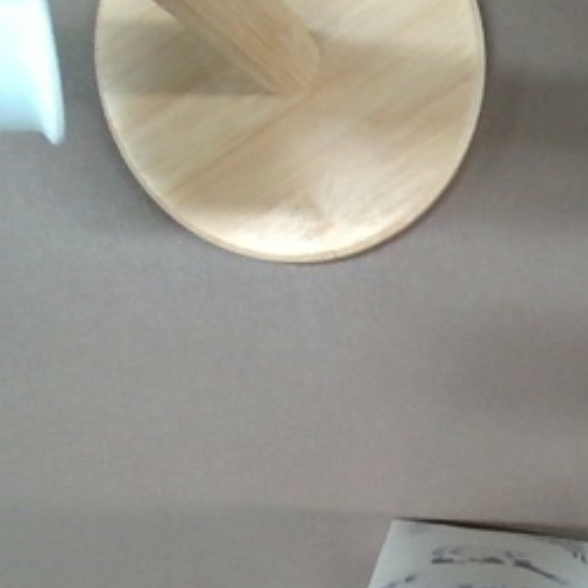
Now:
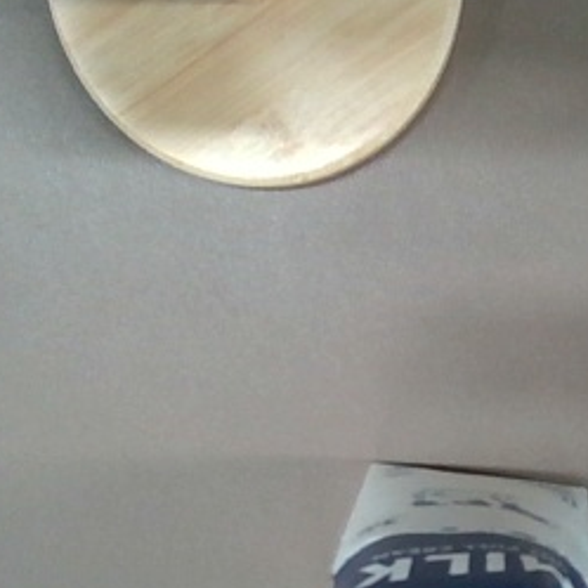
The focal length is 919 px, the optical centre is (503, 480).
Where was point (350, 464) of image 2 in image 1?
[374, 519]
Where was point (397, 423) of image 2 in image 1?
[418, 482]
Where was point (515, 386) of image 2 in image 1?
[530, 448]
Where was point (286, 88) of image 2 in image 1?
[319, 173]
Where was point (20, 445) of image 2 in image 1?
[61, 499]
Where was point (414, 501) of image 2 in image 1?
[433, 559]
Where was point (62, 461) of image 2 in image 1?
[100, 515]
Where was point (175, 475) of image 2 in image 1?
[208, 529]
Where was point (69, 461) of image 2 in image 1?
[107, 515]
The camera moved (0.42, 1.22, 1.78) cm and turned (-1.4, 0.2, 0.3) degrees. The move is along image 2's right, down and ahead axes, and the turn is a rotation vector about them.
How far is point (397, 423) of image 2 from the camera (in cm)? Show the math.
Same point in image 1: (418, 482)
Lens distortion: small
Corrected for the turn = (418, 482) rotated by (1.4, -0.2, -0.3) degrees = (415, 460)
Disparity in y = 460 - 423 = 37 px
Pixels from centre = 460 - 480 = -20 px
Depth = (focal length * move down - pixels from centre * move ahead) / disparity = (919 * 1.22 - (-20) * 1.78) / 37 = (1121.18 - (-35.6)) / 37 = 1156.78 / 37 = 31.3 cm
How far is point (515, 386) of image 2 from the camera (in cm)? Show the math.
Same point in image 1: (530, 448)
Lens distortion: small
Corrected for the turn = (530, 448) rotated by (1.4, -0.2, -0.3) degrees = (527, 425)
Disparity in y = 425 - 386 = 39 px
Pixels from centre = 425 - 480 = -55 px
Depth = (focal length * move down - pixels from centre * move ahead) / disparity = (919 * 1.22 - (-55) * 1.78) / 39 = (1121.18 - (-97.9)) / 39 = 1219.08 / 39 = 31.3 cm
